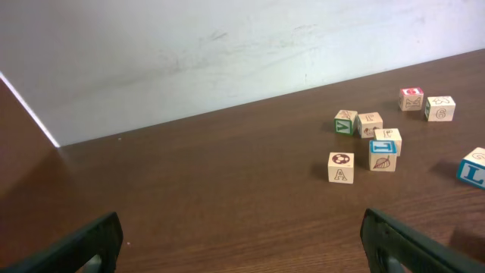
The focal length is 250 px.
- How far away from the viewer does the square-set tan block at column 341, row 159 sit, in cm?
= 32.1
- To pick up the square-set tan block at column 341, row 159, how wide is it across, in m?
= 0.030
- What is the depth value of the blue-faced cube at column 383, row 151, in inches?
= 12.4
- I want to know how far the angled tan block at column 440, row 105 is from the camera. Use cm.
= 37.4
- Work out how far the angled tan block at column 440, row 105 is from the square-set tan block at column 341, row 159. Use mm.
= 199
